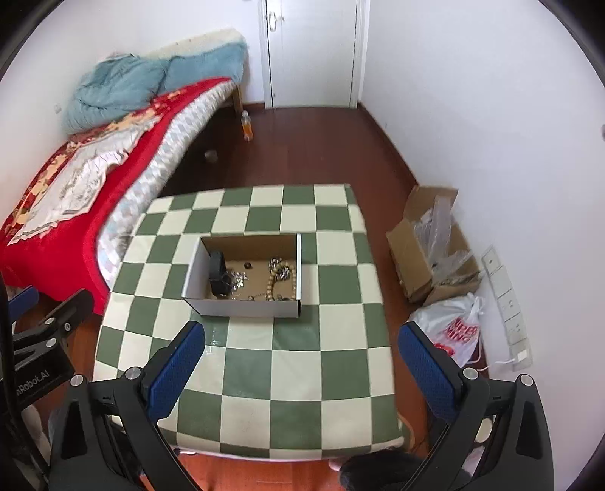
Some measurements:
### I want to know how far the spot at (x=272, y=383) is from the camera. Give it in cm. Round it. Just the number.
31

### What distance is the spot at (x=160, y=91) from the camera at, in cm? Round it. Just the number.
131

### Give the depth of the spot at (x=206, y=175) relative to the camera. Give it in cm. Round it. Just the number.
133

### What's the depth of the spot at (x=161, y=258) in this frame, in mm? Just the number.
442

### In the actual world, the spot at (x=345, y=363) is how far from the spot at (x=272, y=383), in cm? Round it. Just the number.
12

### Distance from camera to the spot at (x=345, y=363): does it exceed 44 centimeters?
No

